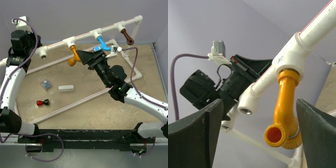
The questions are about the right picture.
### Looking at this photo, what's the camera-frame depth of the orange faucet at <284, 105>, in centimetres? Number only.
16.3

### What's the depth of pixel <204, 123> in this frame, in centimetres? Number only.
10.1

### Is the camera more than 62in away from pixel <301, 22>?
No

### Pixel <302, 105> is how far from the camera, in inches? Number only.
5.0

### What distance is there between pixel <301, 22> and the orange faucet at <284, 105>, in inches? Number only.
24.6

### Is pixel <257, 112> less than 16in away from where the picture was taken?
No

